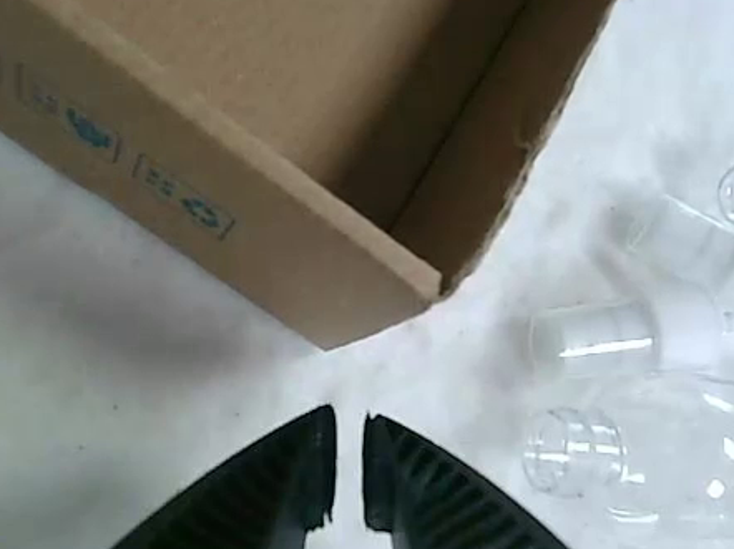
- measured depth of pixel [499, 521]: 10.0 cm
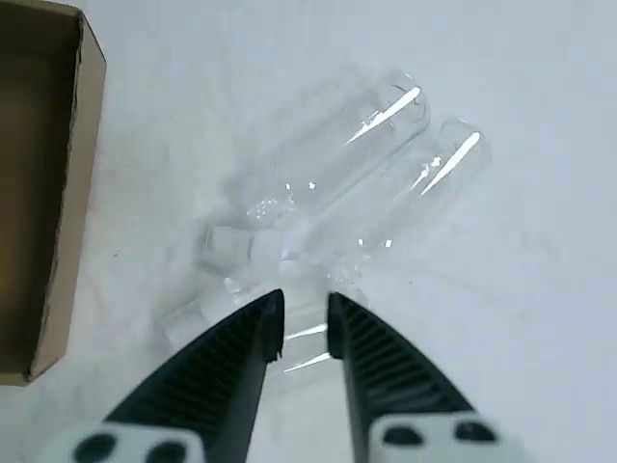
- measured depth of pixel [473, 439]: 7.4 cm
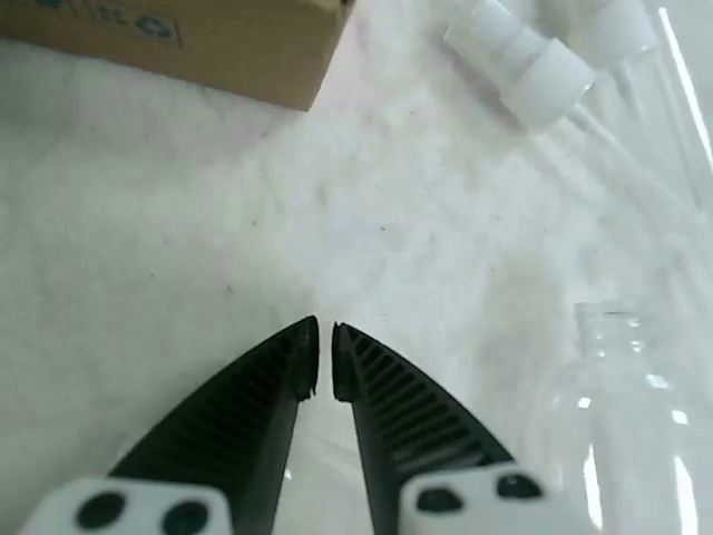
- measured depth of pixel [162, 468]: 8.2 cm
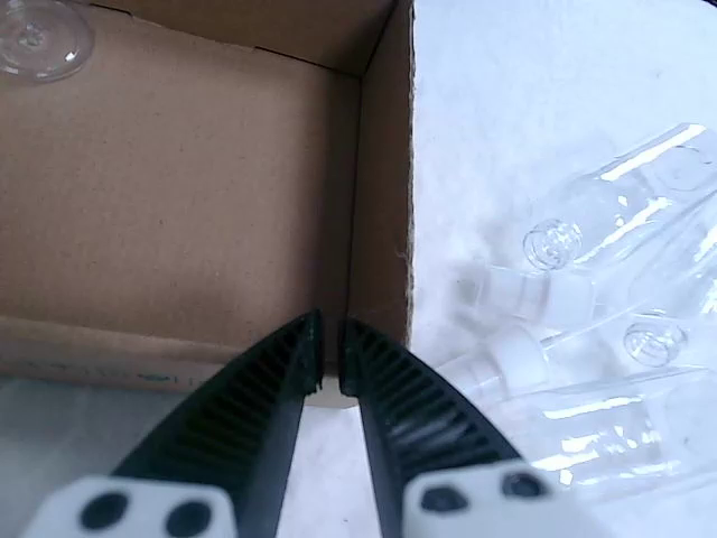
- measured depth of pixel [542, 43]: 32.9 cm
